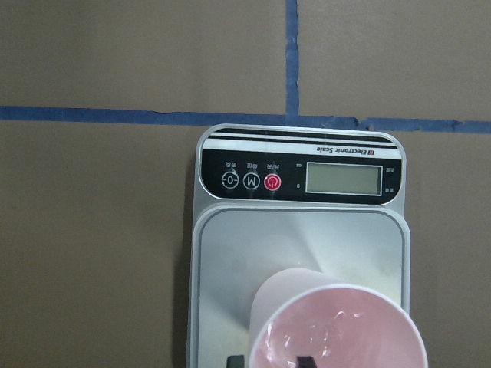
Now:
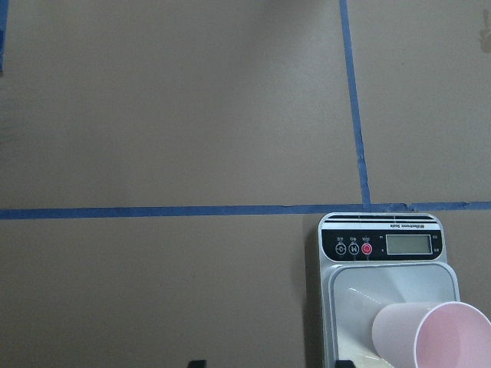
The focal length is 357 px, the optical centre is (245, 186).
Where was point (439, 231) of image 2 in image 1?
[398, 162]
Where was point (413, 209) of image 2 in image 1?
[368, 127]
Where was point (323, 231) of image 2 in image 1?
[204, 151]
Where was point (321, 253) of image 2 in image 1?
[198, 184]
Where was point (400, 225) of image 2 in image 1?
[333, 149]
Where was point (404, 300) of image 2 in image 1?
[317, 263]
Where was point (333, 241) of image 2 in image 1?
[219, 167]
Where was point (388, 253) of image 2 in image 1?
[307, 190]
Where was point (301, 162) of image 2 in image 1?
[192, 46]
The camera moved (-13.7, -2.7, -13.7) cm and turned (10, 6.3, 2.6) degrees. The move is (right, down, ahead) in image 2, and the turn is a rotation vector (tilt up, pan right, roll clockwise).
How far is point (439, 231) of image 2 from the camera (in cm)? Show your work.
Same point in image 1: (398, 162)
Lens distortion: small
With the camera's turn undone = (398, 162) rotated by (-10, -6.3, -2.6) degrees = (354, 218)
Shift in x = 354 - 439 = -85 px
Pixels from centre = 354 - 245 = 109 px
Depth = (focal length · move right - pixels from centre · move ahead) / shift = (357 · (-13.7) - 109 · (-13.7)) / (-85) = (-4890.9 - (-1493.3)) / (-85) = -3397.6 / (-85) = 40.0 cm
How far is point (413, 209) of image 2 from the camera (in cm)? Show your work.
Same point in image 1: (368, 127)
Lens distortion: small
With the camera's turn undone = (368, 127) rotated by (-10, -6.3, -2.6) degrees = (323, 186)
Shift in x = 323 - 413 = -90 px
Pixels from centre = 323 - 245 = 78 px
Depth = (focal length · move right - pixels from centre · move ahead) / shift = (357 · (-13.7) - 78 · (-13.7)) / (-90) = (-4890.9 - (-1068.6)) / (-90) = -3822.3 / (-90) = 42.5 cm
